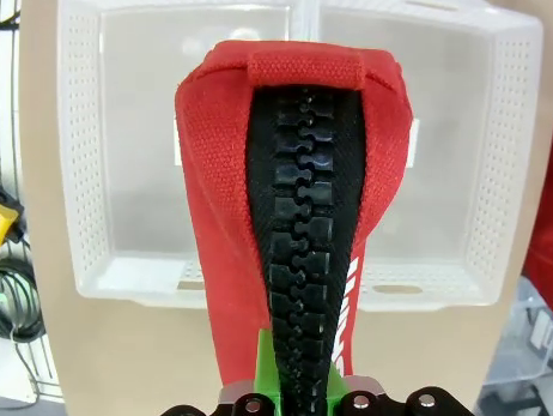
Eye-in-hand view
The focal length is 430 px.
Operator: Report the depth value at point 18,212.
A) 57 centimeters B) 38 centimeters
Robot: A) 57 centimeters
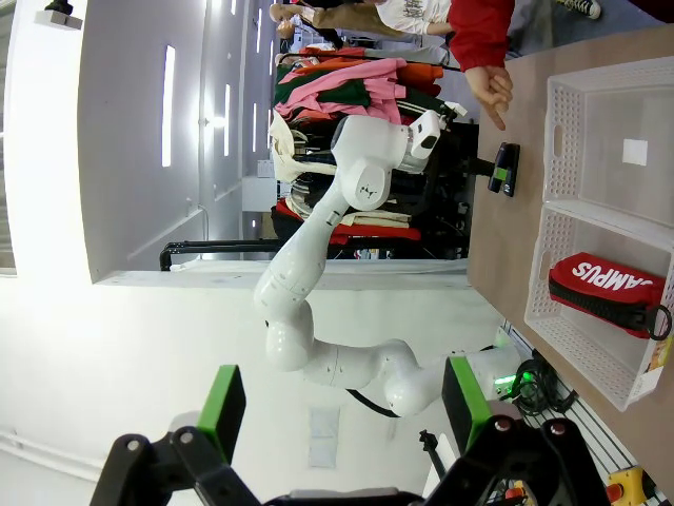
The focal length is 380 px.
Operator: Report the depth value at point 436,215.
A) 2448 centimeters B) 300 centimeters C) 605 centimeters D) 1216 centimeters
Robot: B) 300 centimeters
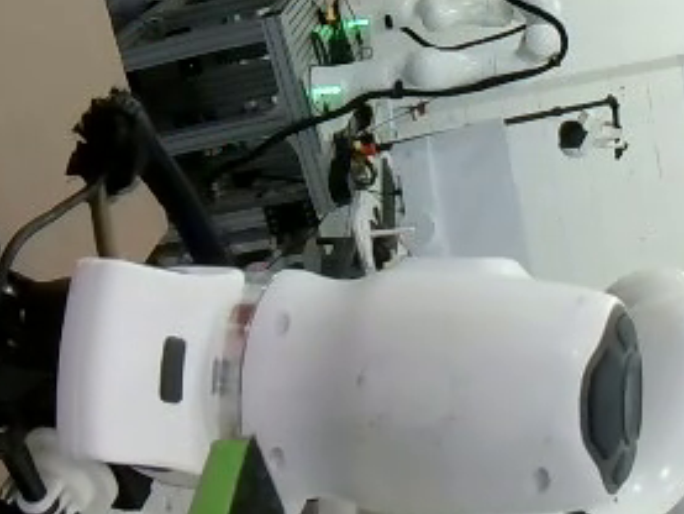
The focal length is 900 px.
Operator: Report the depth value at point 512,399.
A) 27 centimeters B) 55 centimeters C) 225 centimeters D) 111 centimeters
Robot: A) 27 centimeters
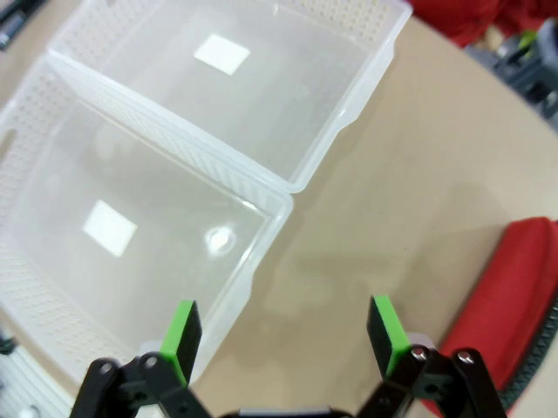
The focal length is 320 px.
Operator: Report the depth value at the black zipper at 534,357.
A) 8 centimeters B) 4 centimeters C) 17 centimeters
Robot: C) 17 centimeters
